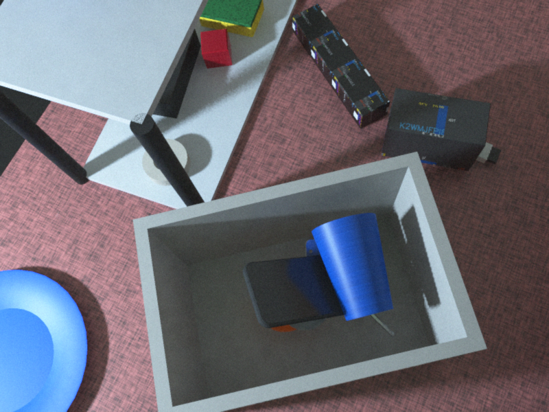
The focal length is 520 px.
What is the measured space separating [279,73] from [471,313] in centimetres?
45.6

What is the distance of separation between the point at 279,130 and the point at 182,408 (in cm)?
41.1

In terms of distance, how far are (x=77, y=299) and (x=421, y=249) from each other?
44.4cm

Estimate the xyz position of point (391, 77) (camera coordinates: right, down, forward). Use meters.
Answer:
(0.171, -0.188, 0.756)

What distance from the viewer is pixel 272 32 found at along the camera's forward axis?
789mm

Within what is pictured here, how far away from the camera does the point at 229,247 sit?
0.65 metres

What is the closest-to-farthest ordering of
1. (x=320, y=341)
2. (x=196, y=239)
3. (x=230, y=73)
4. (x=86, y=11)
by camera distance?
(x=86, y=11) < (x=196, y=239) < (x=320, y=341) < (x=230, y=73)

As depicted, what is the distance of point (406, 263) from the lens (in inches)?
25.22

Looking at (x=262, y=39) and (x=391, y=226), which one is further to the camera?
(x=262, y=39)

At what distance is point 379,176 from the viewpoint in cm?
53.4

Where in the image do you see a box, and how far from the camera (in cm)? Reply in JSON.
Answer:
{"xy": [340, 66], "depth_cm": 72.7}

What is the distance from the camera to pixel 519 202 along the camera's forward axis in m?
0.68

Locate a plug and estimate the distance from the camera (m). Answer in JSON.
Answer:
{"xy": [488, 154], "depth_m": 0.690}

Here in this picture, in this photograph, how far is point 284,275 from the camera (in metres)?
0.53

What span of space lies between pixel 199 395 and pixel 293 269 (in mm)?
184

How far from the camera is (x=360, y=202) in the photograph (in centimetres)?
60.1

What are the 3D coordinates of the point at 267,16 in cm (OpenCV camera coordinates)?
(-1.1, -29.3, 80.0)

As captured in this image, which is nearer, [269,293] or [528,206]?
[269,293]

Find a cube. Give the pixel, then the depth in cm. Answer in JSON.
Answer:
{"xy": [216, 48], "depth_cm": 74.1}

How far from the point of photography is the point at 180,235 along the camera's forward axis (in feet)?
1.86

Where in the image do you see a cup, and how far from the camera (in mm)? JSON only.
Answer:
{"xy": [355, 264], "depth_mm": 512}
